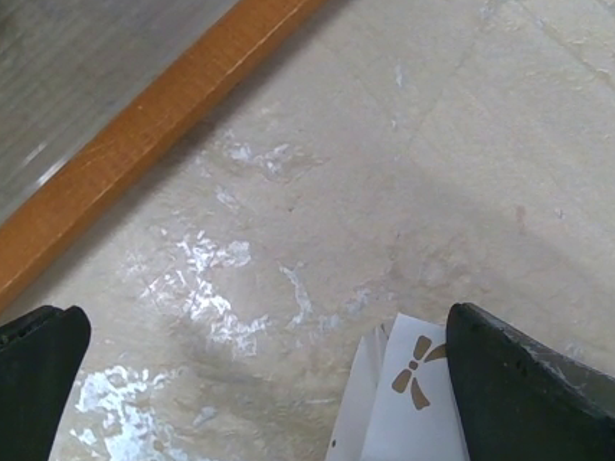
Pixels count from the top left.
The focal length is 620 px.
1. Estimate how far the surface at <238, 430> lies from the surface at <415, 450> in the physical scene. Measure in mm.
101 mm
2. Could you estimate how far the surface at <415, 450> is from the camera, in mm?
141 mm
3. depth of the surface at <238, 430>
Measure in mm.
226 mm
4. ok so the surface at <510, 411> and the surface at <287, 339>, which one is further away from the camera in this shot
the surface at <287, 339>
5. What's the spatial distance between the surface at <242, 438> and the surface at <69, 123>, in mm?
137 mm
